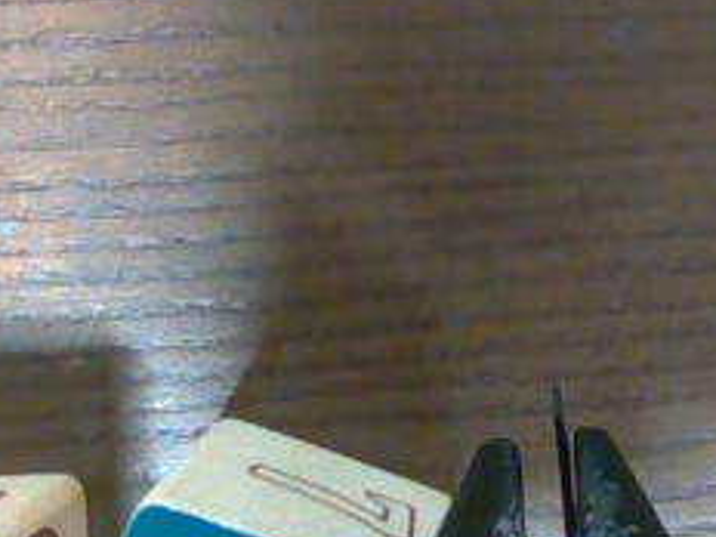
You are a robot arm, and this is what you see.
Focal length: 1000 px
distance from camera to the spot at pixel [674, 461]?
117 mm
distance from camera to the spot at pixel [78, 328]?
122 mm
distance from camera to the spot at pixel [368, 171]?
118 mm
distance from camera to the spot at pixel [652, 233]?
115 mm
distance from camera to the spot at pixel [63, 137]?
121 mm
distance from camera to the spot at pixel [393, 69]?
116 mm
